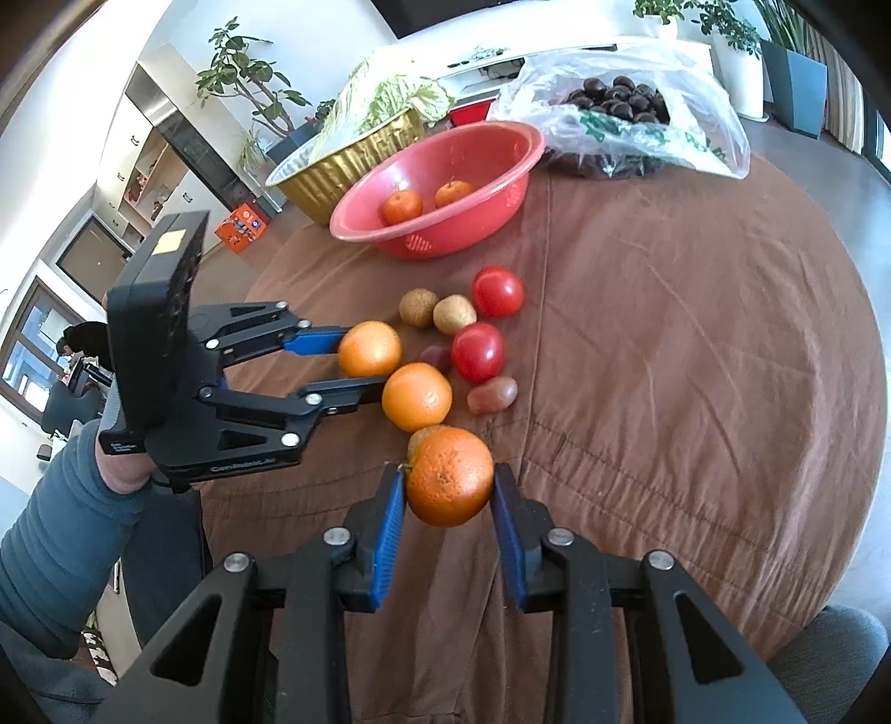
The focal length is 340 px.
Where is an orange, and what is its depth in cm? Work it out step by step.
Location: (416, 398)
Endpoints: (393, 422), (441, 373)
Apparent size = √((441 − 393)² + (422 − 373)²) = 69 px
Real size ≈ 3.4 cm
Depth = focal length × real size ÷ apparent size = 340 × 3.4 ÷ 69 = 16.8 cm
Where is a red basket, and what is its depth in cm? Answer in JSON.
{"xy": [490, 154], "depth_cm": 27.4}
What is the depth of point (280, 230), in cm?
212.5
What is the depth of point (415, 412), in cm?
16.5
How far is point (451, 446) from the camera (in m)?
0.11
